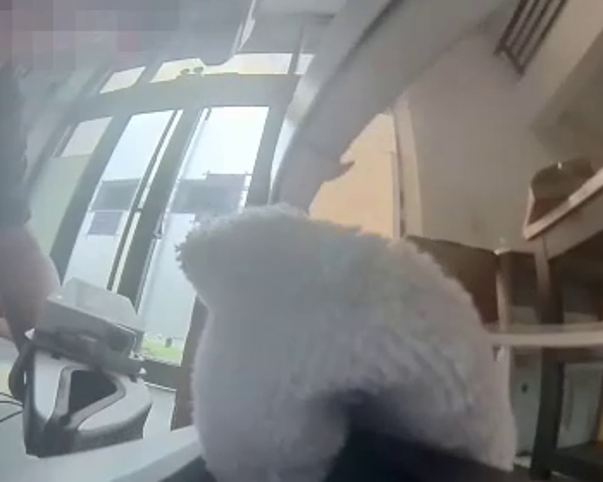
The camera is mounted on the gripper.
In this image, the depth of the cloth at pixel (317, 353) is roughly 0.06 m.
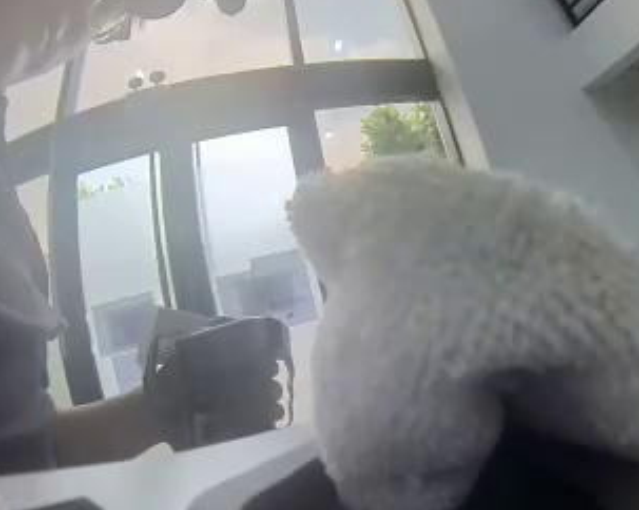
In this image, the depth of the cloth at pixel (458, 312) is roughly 0.06 m.
